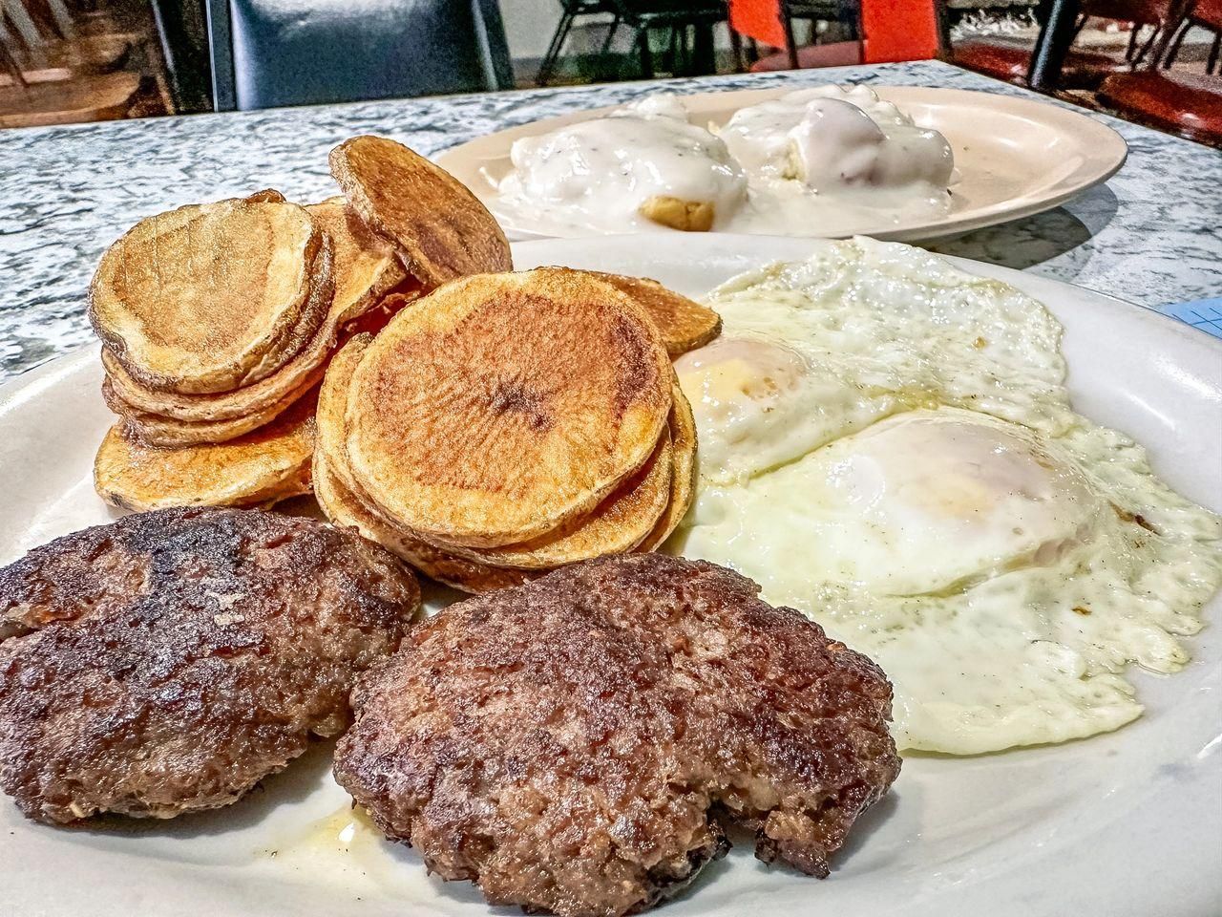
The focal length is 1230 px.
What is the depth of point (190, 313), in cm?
23.8
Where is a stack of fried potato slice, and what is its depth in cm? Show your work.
Position in the image: (262, 321)
Edges: (96, 467), (437, 170)
Size in the image = √((437 − 96)² + (467 − 170)²) = 452 px
Real size ≈ 8.7 cm
Distance = focal length × real size ÷ size in the image = 1230 × 8.7 ÷ 452 = 23.7 cm
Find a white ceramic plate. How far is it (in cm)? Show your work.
Position in the image: (976, 130)
Edges: (437, 159), (1127, 149)
Size in the image = √((1127 − 437)² + (159 − 149)²) = 690 px
Real size ≈ 21.8 cm
Distance = focal length × real size ÷ size in the image = 1230 × 21.8 ÷ 690 = 38.9 cm
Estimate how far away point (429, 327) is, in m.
0.231
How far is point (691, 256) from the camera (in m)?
0.304
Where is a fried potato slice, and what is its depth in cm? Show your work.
Position in the image: (505, 405)
Edges: (353, 474), (659, 339)
Size in the image = √((659 − 353)² + (474 − 339)²) = 334 px
Real size ≈ 6.1 cm
Distance = focal length × real size ÷ size in the image = 1230 × 6.1 ÷ 334 = 22.5 cm
